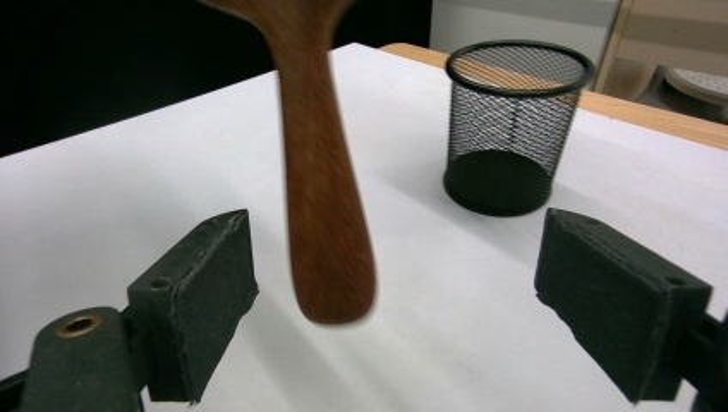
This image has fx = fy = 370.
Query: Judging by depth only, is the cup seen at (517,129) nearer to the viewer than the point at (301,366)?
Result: no
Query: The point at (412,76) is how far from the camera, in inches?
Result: around 19.2 inches
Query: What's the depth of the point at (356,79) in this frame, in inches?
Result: around 19.6 inches
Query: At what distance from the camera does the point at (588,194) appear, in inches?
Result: around 11.2 inches
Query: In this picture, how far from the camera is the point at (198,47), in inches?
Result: around 37.3 inches
